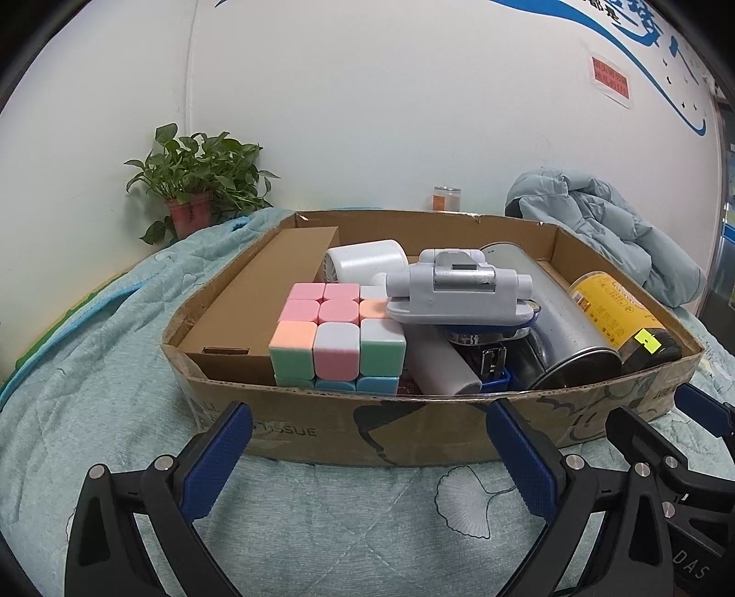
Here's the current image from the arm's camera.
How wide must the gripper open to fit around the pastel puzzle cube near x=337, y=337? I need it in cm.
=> Approx. 1.9 centimetres.
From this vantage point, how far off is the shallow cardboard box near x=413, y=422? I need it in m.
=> Approx. 0.125 metres.
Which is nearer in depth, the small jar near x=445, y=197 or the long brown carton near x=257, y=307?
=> The long brown carton.
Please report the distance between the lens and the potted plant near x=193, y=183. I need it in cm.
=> Approx. 57.4 centimetres.
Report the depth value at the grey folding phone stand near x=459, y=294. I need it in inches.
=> Approx. 4.1 inches.
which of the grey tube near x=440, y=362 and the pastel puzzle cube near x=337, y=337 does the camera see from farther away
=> The grey tube.
